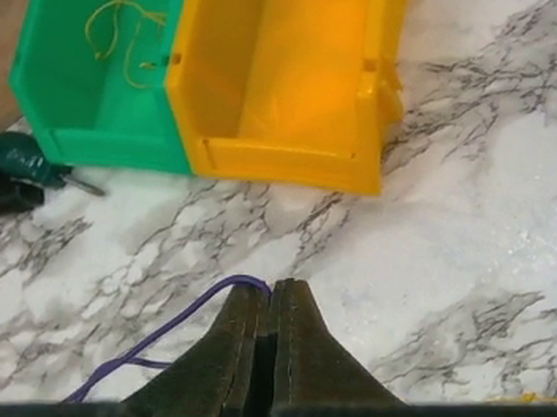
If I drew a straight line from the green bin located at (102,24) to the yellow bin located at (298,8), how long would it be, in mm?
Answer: approx 147 millimetres
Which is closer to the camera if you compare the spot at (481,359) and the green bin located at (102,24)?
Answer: The nearer one is the spot at (481,359).
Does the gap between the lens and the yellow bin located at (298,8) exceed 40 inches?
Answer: No.
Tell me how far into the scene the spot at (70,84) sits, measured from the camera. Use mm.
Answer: 439 millimetres from the camera.
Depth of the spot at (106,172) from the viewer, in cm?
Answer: Around 45.9 centimetres.
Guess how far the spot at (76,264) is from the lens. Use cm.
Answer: The spot at (76,264) sits about 45.4 centimetres away.
